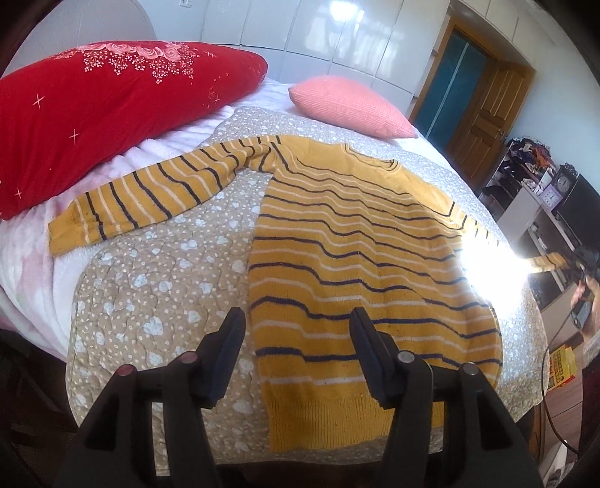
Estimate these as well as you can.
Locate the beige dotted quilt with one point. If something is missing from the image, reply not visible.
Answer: (x=161, y=285)
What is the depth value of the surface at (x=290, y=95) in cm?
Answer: 57 centimetres
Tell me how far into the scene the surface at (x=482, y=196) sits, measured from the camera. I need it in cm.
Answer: 196 centimetres
